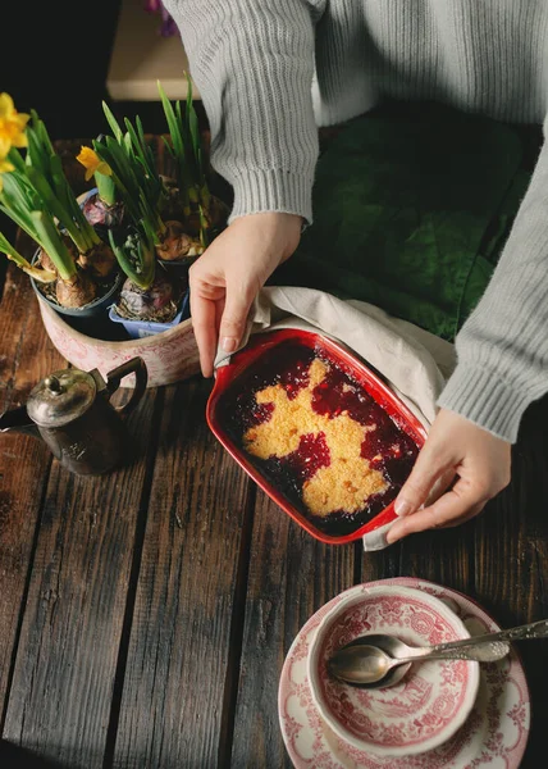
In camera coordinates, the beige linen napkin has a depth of 96.3 cm.
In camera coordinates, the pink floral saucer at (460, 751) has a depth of 84.9 cm.
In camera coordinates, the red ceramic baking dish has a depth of 96.6 cm.
